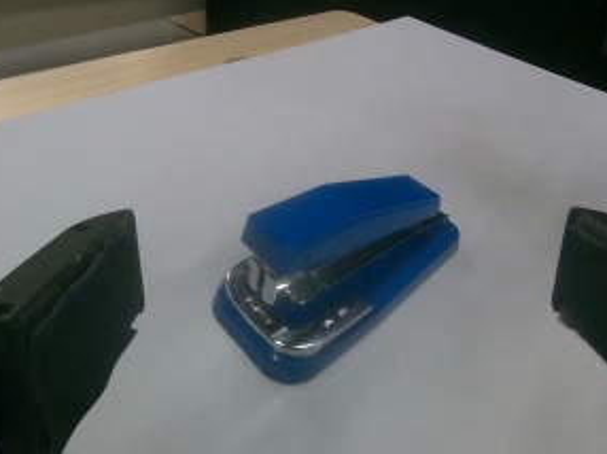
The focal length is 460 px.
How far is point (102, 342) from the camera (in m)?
0.075
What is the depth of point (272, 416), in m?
0.170
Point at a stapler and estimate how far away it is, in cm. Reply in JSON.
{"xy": [351, 240], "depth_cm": 18.3}
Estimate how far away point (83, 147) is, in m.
0.279
